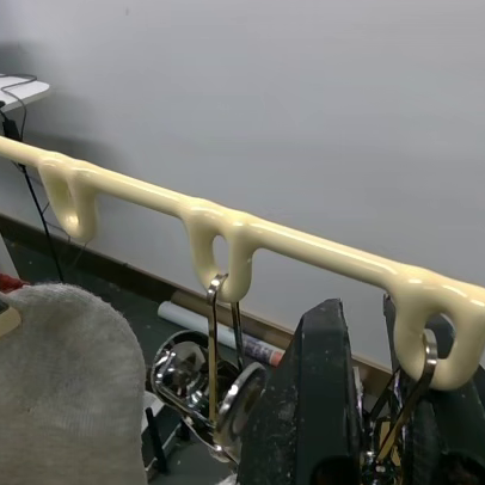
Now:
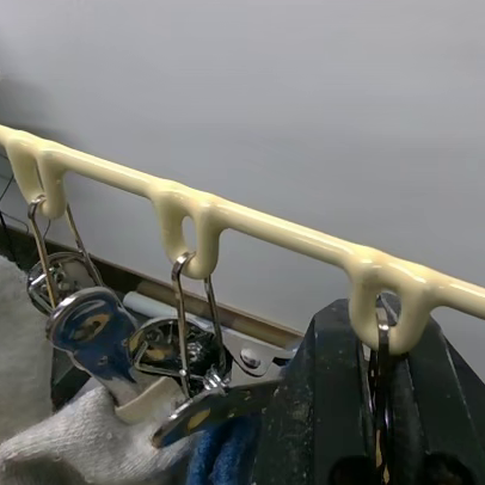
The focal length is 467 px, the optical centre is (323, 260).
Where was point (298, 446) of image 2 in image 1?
on the gripper
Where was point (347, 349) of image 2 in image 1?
on the gripper
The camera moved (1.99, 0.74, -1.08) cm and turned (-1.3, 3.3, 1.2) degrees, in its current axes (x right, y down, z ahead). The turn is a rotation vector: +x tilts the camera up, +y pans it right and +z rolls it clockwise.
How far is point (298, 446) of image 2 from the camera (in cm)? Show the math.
In image 1: it moves with the camera, so can't triangulate
Depth ≈ 6.1 cm
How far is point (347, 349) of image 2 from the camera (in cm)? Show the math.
In image 1: it moves with the camera, so can't triangulate
Depth ≈ 7.6 cm
